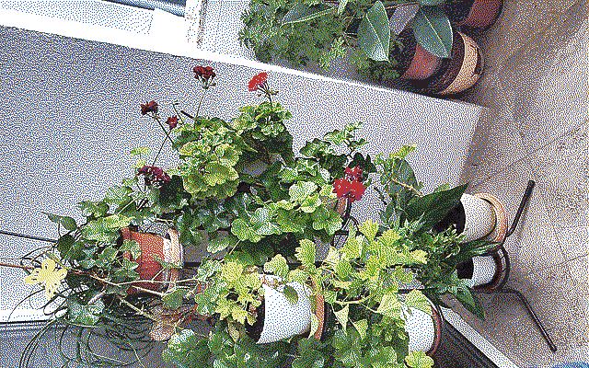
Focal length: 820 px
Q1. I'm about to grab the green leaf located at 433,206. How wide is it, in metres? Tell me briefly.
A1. Close to 0.06 m.

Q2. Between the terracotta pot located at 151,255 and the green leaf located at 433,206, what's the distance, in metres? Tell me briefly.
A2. Best guess: 0.62 m.

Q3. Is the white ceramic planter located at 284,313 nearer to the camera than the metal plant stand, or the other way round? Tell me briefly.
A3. The white ceramic planter, by the look of it.

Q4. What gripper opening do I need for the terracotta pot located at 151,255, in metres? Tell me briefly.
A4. Close to 0.12 m.

